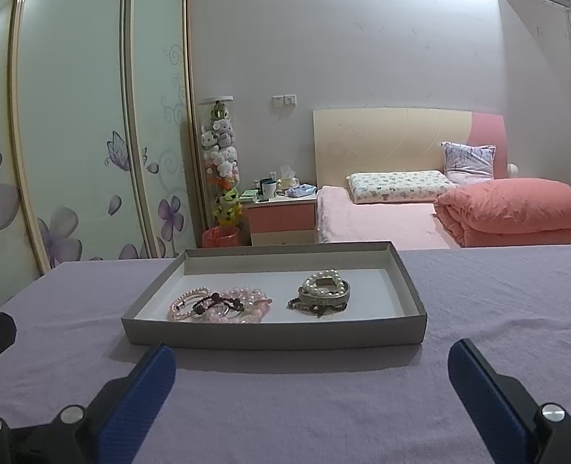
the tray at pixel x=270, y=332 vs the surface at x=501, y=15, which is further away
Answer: The surface at x=501, y=15.
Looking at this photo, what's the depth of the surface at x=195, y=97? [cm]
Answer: 227.0 centimetres.
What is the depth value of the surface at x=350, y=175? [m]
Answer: 2.258 metres.
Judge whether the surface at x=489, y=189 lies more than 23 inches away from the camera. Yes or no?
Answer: Yes.
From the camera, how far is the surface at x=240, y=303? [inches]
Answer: 15.7 inches.
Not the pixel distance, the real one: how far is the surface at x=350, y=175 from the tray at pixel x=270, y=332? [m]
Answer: 2.064 metres.
